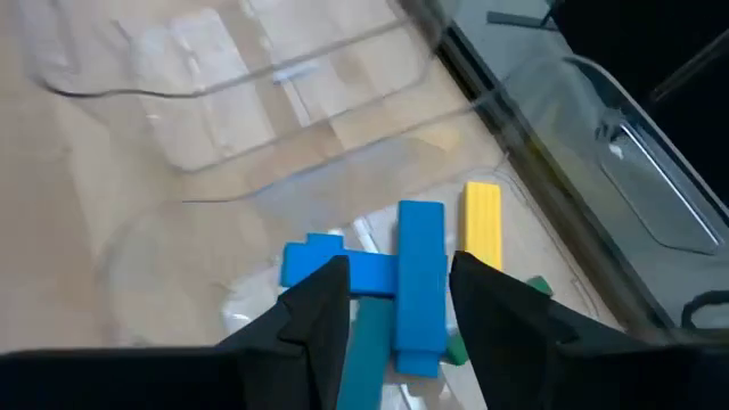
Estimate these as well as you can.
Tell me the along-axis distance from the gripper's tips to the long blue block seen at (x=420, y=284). 9.9 centimeters
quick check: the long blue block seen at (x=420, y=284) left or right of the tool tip right
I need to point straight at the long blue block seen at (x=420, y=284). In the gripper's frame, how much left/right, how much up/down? right: 2.2 centimeters, down: 6.8 centimeters
